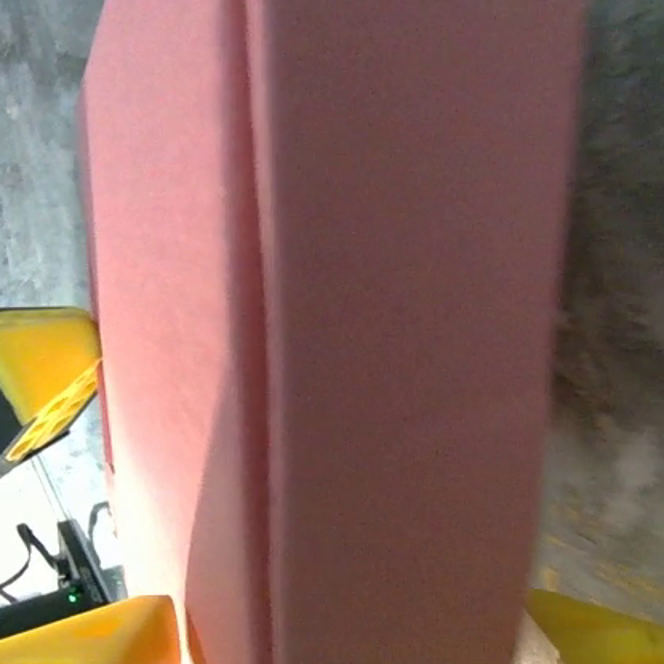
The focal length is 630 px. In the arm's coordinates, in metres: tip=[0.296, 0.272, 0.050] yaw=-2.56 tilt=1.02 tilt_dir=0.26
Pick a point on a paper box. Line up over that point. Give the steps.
Paper box: pixel (394, 352)
Where the gripper would land: (338, 621)
Gap right in the picture: about 0.024 m
Gap up in the picture: about 0.043 m
Picture right, in the arm's axes = (cos(yaw), sin(yaw)) = (cos(-2.56), sin(-2.56)) = (-0.836, -0.549)
Picture up, in the arm's axes = (-sin(yaw), cos(yaw)) = (0.549, -0.836)
Move = gap right * picture right + gap up * picture up = 0.024 * (-0.836, -0.549) + 0.043 * (0.549, -0.836) = (0.004, -0.049) m
Target = tip + move = (0.296, 0.272) + (0.004, -0.049) = (0.300, 0.223) m
Distance to move = sqrt(0.004^2 + (-0.049)^2) = 0.049 m
Lined up before the move (within 0.02 m)? 0.049 >= 0.02, so no
